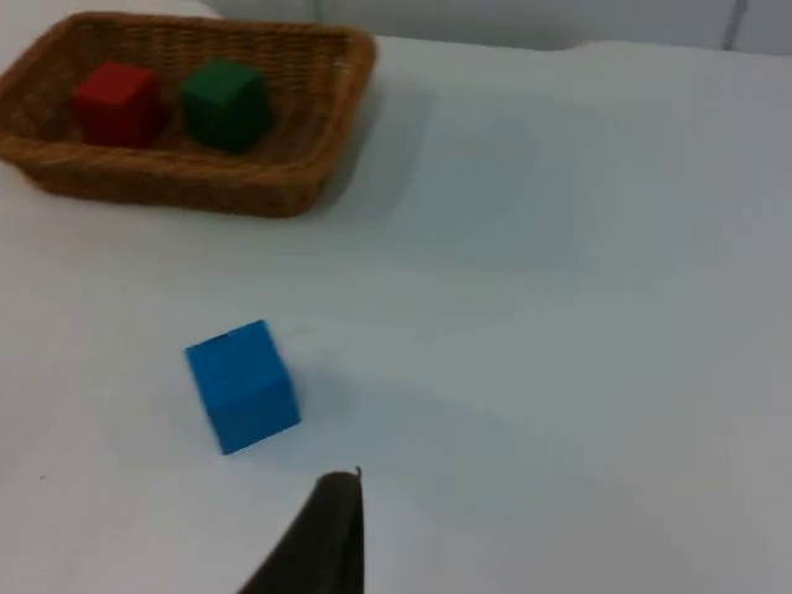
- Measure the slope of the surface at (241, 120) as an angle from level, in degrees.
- 90 degrees
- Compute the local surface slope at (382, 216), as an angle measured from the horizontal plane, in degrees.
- 0 degrees
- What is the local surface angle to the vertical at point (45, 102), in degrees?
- 16 degrees
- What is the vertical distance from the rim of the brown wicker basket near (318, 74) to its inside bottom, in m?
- 0.05 metres
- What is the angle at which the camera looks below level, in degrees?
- 48 degrees
